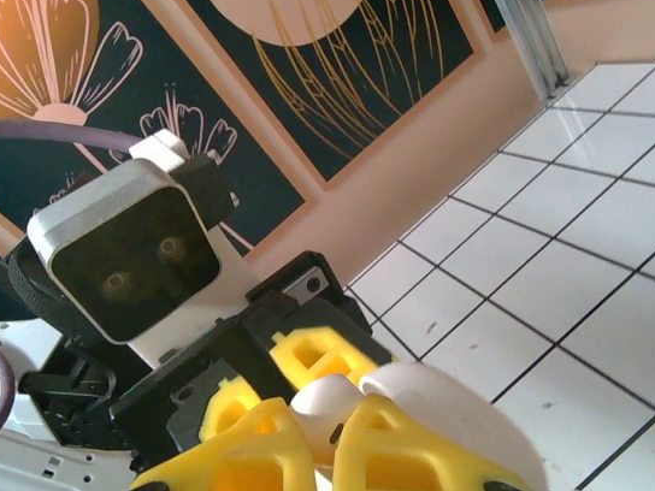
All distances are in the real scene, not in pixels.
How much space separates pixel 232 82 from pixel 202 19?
0.082 m

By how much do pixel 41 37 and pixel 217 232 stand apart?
0.533 meters

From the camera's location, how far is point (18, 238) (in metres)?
0.604

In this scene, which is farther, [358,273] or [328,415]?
[358,273]

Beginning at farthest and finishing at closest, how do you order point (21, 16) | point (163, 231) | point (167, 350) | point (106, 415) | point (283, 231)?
point (283, 231), point (21, 16), point (106, 415), point (167, 350), point (163, 231)

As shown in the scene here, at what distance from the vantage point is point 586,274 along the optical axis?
0.469 metres

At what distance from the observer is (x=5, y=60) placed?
535 mm

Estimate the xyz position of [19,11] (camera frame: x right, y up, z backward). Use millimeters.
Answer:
(-347, 264, -527)

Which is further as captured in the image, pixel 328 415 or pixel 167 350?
pixel 167 350

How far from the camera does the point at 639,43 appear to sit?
0.644m

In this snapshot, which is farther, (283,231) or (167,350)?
(283,231)

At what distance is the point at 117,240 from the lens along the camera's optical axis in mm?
128

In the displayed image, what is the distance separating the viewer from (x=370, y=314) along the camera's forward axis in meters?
0.623

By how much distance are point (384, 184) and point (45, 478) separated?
57.5cm

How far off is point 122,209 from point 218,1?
0.568 m

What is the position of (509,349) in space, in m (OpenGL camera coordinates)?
(0.176, -0.101, -0.460)

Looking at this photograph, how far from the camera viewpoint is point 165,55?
0.595 meters

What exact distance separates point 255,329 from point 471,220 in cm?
52.8

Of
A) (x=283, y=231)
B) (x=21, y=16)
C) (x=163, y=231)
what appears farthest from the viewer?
(x=283, y=231)

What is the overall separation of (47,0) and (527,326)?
63.0 centimetres

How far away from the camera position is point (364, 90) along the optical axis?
70.4cm

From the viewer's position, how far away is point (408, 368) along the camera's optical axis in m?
0.105

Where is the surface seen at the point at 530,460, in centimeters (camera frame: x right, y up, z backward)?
(3.8, -4.0, -8.8)
